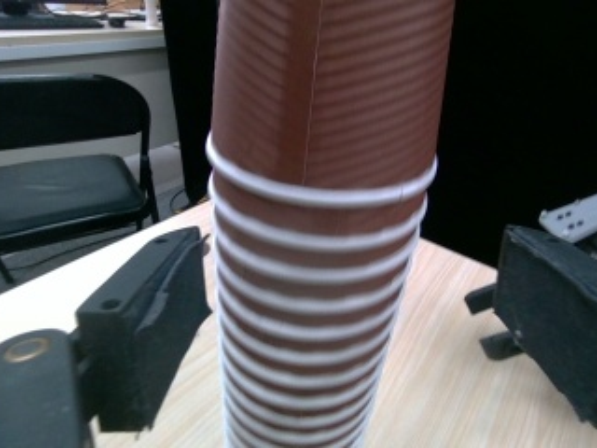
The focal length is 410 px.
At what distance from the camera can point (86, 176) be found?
1194mm

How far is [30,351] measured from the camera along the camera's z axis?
0.205 ft

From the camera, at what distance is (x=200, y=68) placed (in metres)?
1.451

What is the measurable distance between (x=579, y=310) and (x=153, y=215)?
1239 millimetres

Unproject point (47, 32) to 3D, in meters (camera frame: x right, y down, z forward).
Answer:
(-0.878, -0.670, 1.437)

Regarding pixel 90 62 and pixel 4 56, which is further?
pixel 90 62

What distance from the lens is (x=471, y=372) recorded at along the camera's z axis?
16.28 inches

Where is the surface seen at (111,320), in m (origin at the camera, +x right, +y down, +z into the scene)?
(-0.029, 0.015, 0.064)

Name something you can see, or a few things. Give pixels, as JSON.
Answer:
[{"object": "cups", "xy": [321, 232]}]

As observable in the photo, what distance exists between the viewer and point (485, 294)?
0.401 m

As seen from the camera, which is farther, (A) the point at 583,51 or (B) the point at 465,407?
(A) the point at 583,51

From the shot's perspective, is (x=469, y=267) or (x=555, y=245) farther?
(x=469, y=267)

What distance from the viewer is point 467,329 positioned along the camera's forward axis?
0.464m

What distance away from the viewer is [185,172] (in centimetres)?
170.1

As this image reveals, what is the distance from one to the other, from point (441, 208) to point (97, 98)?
0.946 metres

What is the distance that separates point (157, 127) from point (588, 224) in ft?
5.909

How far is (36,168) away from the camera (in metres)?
1.208

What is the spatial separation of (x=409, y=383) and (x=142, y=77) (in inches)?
65.67
